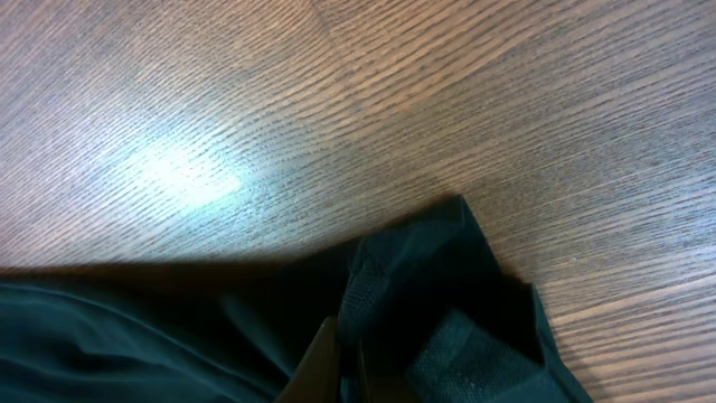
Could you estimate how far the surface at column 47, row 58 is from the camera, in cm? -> approx. 19.5 centimeters
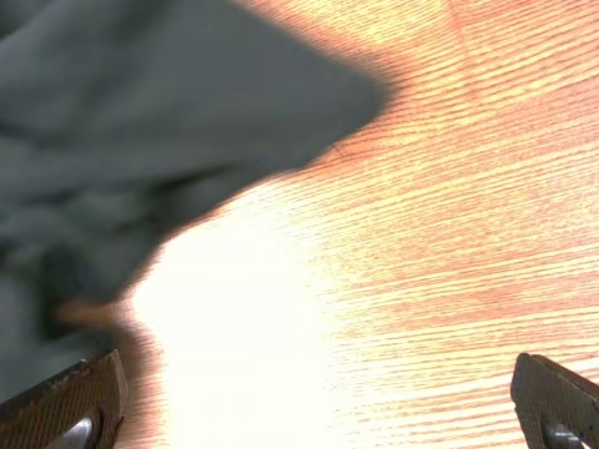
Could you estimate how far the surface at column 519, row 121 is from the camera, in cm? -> approx. 18.2 centimeters
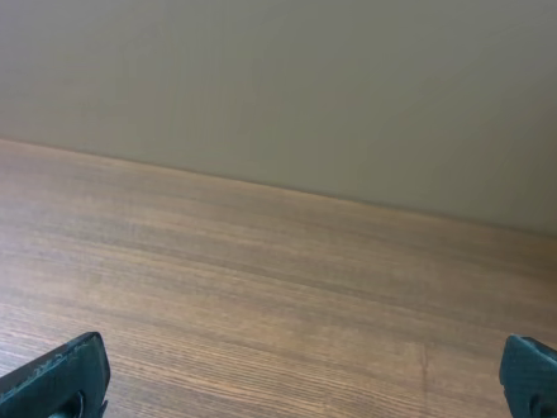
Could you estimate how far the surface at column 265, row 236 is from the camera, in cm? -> approx. 50.6 centimeters
